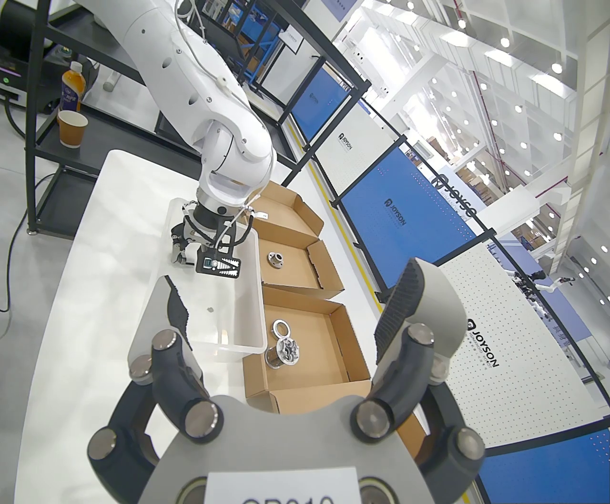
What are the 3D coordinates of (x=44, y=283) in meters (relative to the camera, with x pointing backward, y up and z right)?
(-0.816, -0.126, -0.942)

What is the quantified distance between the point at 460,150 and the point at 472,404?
19.227ft

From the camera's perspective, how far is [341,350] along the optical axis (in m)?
0.618

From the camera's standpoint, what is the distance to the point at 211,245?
0.386 meters

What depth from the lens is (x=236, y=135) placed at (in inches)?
12.20

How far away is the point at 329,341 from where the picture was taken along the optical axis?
63.0cm

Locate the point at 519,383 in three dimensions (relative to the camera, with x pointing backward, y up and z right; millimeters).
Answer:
(-1489, -939, 1573)

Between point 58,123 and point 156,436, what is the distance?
101.8 centimetres

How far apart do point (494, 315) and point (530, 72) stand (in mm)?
3796

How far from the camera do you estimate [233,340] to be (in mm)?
449

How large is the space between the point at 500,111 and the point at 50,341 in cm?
641.9

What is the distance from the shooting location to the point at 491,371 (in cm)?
162.9

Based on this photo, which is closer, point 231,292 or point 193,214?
point 193,214

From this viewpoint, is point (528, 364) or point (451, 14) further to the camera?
point (451, 14)

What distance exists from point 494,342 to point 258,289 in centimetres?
211.6

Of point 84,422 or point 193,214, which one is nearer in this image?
point 84,422

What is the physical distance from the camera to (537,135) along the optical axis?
369.8 cm

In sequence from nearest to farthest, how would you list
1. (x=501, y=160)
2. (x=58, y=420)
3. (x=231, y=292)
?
1. (x=58, y=420)
2. (x=231, y=292)
3. (x=501, y=160)

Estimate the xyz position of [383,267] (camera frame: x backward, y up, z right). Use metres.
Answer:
(-2.821, -0.241, 1.069)

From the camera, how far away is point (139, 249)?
1.433 ft

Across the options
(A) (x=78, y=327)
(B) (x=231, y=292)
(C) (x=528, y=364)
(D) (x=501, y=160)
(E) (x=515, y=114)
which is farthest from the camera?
(D) (x=501, y=160)

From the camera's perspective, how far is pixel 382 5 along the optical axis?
15.475 ft

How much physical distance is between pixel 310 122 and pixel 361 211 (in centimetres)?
218.2
